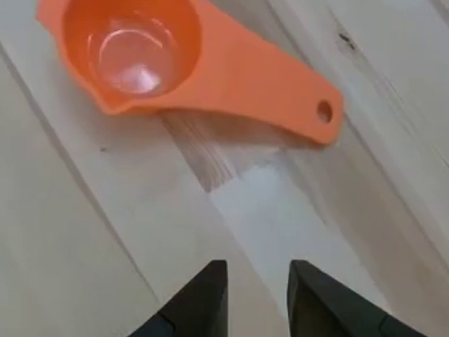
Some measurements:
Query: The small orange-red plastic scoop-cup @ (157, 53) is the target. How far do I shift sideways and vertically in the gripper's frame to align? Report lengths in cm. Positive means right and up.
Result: (-4.0, 5.4)
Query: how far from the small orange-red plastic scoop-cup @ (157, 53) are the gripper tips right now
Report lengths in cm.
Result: 12.8
